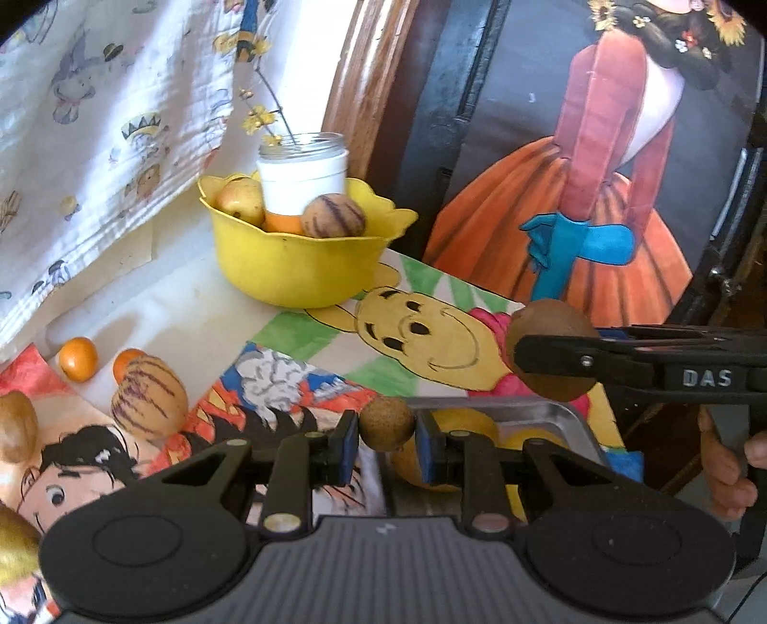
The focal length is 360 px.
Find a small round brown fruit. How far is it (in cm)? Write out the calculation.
Position in the image: (386, 424)
Endpoints: (386, 396), (386, 452)
Size in pixels = 452 - 396 = 56 px
Actual size ≈ 2.3 cm
Distance = focal length · actual size / size in pixels = 360 · 2.3 / 56 = 14.8 cm
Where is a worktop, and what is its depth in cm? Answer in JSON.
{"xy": [144, 307], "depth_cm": 28.3}
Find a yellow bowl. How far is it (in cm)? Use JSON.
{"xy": [297, 269], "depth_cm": 28.7}
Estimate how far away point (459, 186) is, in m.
0.622
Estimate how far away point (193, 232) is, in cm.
35.3
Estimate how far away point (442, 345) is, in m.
0.369
